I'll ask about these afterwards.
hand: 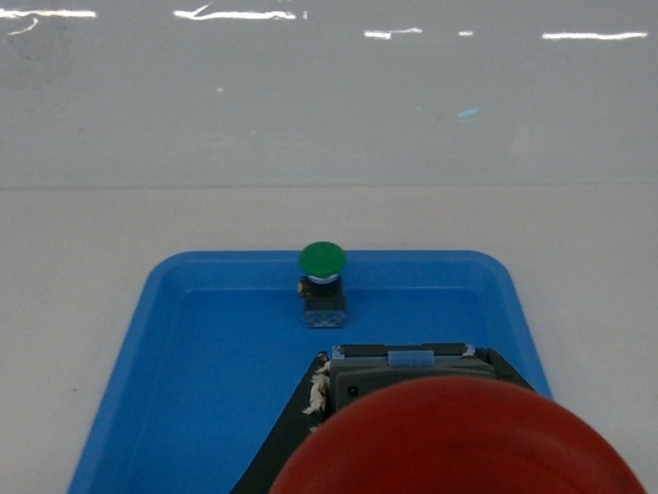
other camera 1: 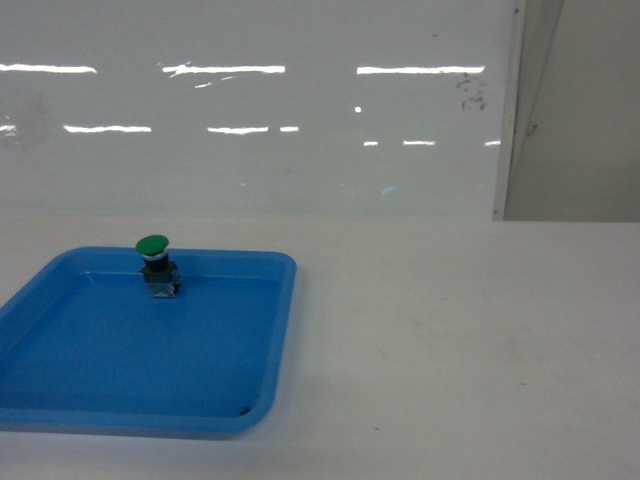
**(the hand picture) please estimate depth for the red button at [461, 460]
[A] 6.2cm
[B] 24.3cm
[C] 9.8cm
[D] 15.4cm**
A

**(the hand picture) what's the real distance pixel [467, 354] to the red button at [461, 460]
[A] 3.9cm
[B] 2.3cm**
A

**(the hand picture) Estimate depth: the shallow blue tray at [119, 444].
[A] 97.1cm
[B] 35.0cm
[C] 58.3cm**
B

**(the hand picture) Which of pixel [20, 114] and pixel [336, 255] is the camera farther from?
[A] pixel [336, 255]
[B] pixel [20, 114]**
B

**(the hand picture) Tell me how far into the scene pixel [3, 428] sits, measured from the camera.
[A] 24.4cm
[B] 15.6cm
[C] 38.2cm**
C

